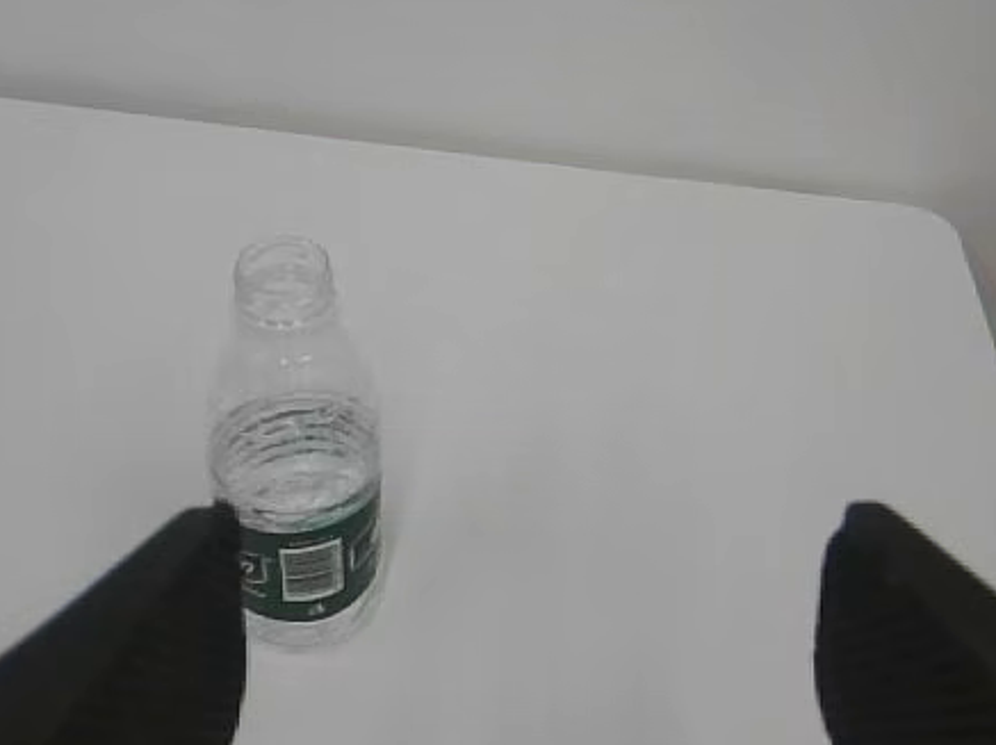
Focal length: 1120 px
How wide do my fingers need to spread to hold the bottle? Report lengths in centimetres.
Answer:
Somewhere near 5.8 centimetres.
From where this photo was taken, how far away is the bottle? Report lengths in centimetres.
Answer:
Roughly 36.9 centimetres from the viewpoint.
